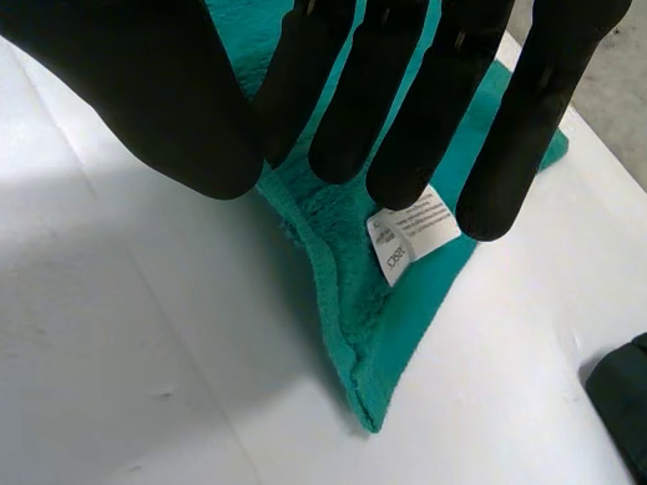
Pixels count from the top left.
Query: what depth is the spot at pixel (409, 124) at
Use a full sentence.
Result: The spot at pixel (409, 124) appears at a camera distance of 129 mm.
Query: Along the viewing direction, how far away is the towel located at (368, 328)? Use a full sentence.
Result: The towel located at (368, 328) is at a depth of 154 mm.
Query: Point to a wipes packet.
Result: I don't see any wipes packet in this image.
